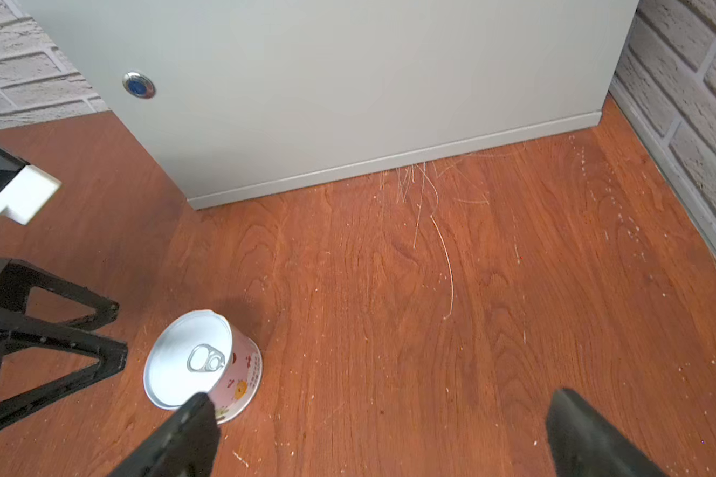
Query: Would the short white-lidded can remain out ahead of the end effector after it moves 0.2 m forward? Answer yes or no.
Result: no
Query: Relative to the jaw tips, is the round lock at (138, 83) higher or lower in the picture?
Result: higher
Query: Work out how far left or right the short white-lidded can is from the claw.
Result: left 0.143 m
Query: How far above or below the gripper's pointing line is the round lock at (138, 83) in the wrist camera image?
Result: up 0.026 m
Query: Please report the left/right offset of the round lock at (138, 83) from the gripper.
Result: left 0.228 m
